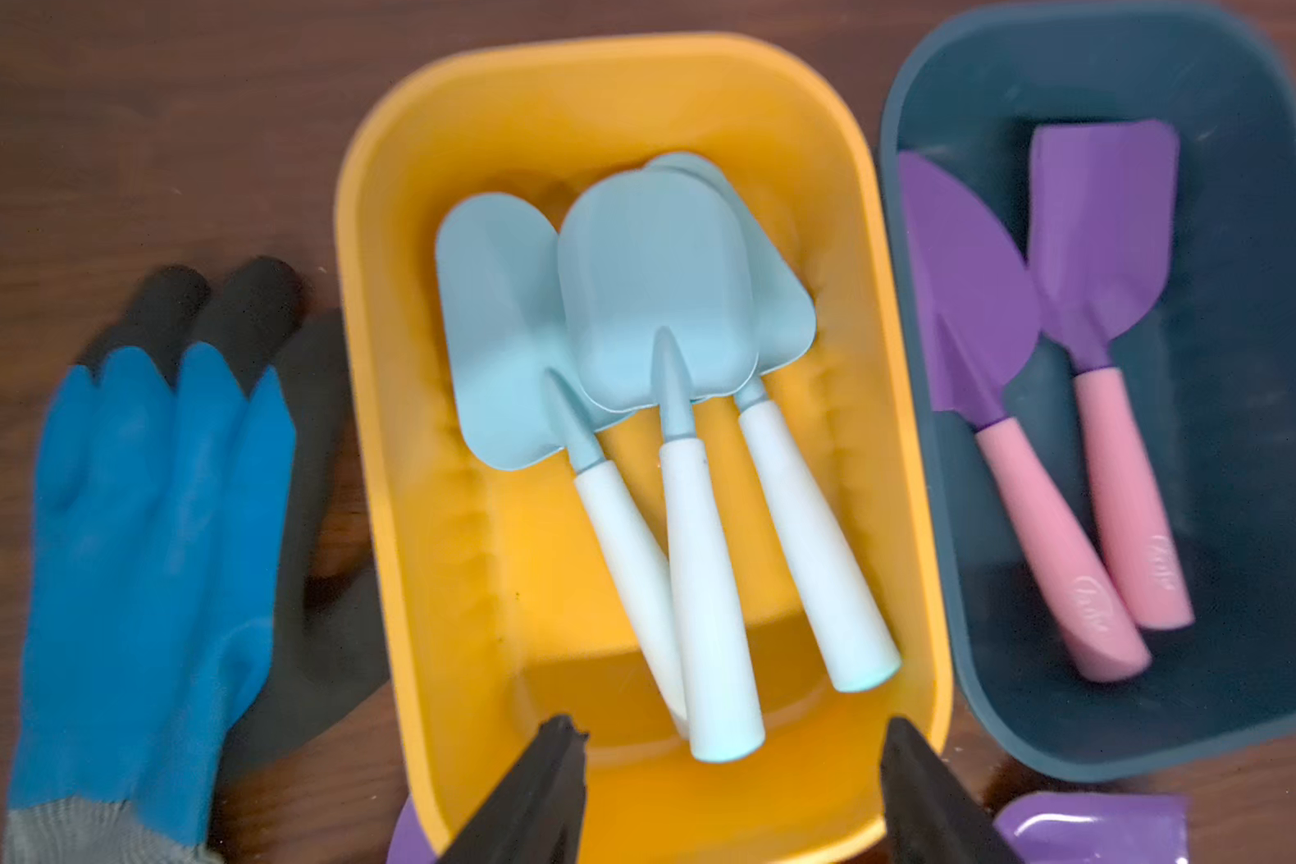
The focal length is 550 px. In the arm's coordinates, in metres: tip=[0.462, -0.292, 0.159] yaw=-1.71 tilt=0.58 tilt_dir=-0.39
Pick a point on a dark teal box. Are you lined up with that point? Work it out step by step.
Dark teal box: pixel (1266, 407)
Spot straight below the gripper: (677, 590)
Gap right in the picture ~ 0.249 m
Gap up in the picture ~ 0.062 m
Picture right, in the arm's axes = (cos(yaw), sin(yaw)) = (cos(-1.71), sin(-1.71)) = (-0.139, -0.990)
Picture up, in the arm's axes = (-sin(yaw), cos(yaw)) = (0.990, -0.139)
Move = gap right * picture right + gap up * picture up = 0.249 * (-0.139, -0.990) + 0.062 * (0.990, -0.139) = (0.027, -0.255) m
Target = tip + move = (0.462, -0.292) + (0.027, -0.255) = (0.489, -0.547) m
Distance to move = sqrt(0.027**2 + (-0.255)**2) = 0.256 m
Lined up (within 0.02 m)? 0.256 >= 0.02, so no
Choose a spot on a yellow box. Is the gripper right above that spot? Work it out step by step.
Yellow box: pixel (480, 119)
Spot straight below the gripper: (677, 590)
Gap right in the picture ~ -0.066 m
Gap up in the picture ~ 0.147 m
Picture right, in the arm's axes = (cos(yaw), sin(yaw)) = (cos(-1.71), sin(-1.71)) = (-0.139, -0.990)
Picture up, in the arm's axes = (-sin(yaw), cos(yaw)) = (0.990, -0.139)
Move = gap right * picture right + gap up * picture up = -0.066 * (-0.139, -0.990) + 0.147 * (0.990, -0.139) = (0.155, 0.045) m
Target = tip + move = (0.462, -0.292) + (0.155, 0.045) = (0.617, -0.247) m
Distance to move = sqrt(0.155**2 + 0.045**2) = 0.161 m
Lined up (within 0.02 m)? 0.161 >= 0.02, so no
